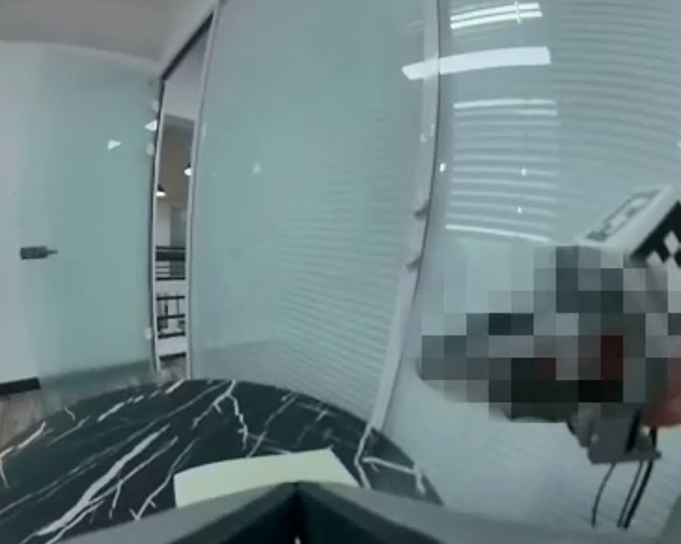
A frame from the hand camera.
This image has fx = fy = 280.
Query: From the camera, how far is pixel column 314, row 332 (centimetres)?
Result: 70.3
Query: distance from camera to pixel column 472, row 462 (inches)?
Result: 16.6
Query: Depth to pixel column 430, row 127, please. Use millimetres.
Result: 533
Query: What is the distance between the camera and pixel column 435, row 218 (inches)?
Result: 20.8
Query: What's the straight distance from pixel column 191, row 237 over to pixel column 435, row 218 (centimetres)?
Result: 106.5
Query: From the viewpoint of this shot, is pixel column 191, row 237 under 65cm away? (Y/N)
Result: N.
